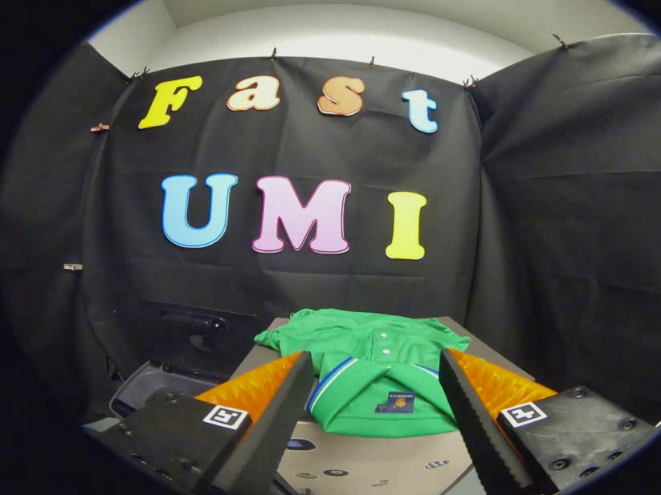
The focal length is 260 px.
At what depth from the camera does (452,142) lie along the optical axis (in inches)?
39.00

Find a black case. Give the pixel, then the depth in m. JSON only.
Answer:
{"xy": [193, 338], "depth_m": 0.537}

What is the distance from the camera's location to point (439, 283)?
3.282 ft

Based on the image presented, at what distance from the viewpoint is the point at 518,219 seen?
2.594 feet

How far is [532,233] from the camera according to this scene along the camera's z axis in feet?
2.373

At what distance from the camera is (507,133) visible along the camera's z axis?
0.786 meters

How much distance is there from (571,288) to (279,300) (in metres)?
1.012

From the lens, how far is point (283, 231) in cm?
96.9

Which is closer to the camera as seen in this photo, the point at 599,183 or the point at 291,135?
the point at 599,183

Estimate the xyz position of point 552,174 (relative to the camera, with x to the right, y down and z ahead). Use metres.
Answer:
(0.712, -0.282, 0.601)

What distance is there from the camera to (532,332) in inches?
27.51

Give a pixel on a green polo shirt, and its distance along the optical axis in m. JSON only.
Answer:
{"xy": [373, 366], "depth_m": 0.274}

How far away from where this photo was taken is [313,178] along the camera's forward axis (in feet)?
3.216

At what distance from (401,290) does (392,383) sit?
2.573ft

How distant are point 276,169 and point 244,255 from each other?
1.269ft

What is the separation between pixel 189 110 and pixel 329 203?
2.720ft

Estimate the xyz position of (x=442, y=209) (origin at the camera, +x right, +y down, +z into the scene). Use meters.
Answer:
(0.456, -0.180, 0.998)

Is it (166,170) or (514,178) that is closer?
(514,178)
